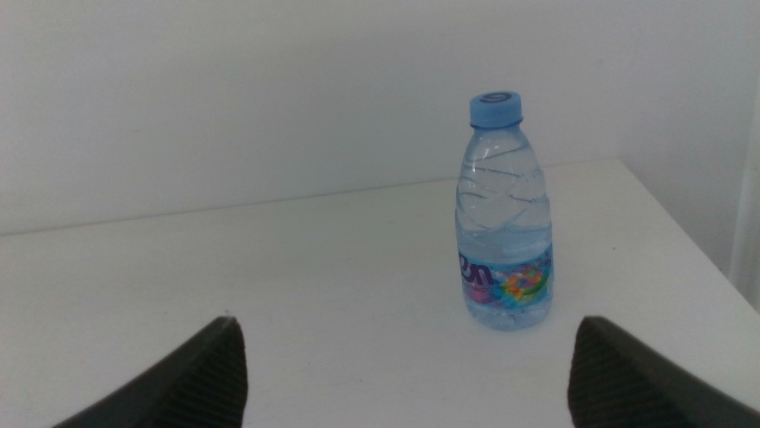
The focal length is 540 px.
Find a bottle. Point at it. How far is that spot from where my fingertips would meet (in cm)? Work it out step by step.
Where the fingertips would meet: pixel (410, 356), depth ≈ 11.9 cm
Bottle: pixel (502, 200), depth ≈ 32.8 cm
Ahead = object depth − fingertip depth = 32.8 − 11.9 = 20.9 cm
Right of the fingertips ≈ 6.8 cm
Down from the fingertips ≈ -3.9 cm
Straight-line distance = √(ahead² + right² + down²) = √(20.9² + 6.8² + (-3.9)²) = 22.3 cm
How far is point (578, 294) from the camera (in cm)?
40.3
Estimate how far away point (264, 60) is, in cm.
57.4
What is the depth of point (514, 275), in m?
0.35
